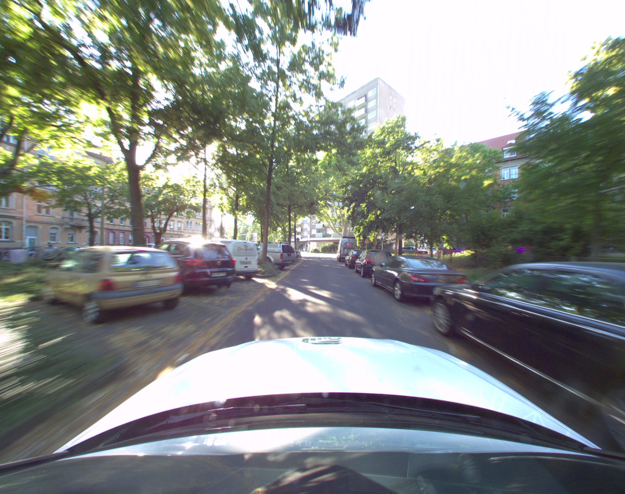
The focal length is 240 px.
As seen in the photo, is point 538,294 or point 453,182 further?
point 453,182

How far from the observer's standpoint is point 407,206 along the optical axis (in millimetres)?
12400

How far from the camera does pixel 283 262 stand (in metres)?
16.4

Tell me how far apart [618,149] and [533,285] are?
199 inches

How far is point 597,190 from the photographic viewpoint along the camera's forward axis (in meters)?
5.56

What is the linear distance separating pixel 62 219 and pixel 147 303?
143 feet

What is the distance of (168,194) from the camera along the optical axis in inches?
1456

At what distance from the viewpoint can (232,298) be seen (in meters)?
7.28

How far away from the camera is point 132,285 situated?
4.74 m

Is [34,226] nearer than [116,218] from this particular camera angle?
No

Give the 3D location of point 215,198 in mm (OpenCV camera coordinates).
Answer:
(-6674, -3320, 16879)

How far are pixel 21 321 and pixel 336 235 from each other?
210 feet

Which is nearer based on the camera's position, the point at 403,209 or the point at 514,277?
the point at 514,277

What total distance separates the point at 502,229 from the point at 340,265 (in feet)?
37.6

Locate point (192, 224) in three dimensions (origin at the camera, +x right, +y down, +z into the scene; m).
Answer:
(-33.20, -6.29, 67.96)

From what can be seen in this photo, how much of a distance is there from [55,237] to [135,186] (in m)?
35.8

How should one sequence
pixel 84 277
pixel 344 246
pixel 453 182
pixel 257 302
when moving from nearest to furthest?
pixel 84 277
pixel 257 302
pixel 453 182
pixel 344 246

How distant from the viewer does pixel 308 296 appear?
24.4 feet

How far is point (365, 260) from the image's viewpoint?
12272 mm

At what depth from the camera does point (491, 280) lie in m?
3.27

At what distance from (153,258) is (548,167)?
9.91 m

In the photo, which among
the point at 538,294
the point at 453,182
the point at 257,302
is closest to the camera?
the point at 538,294

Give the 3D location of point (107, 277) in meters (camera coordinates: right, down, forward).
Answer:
(-3.81, 0.55, 4.64)
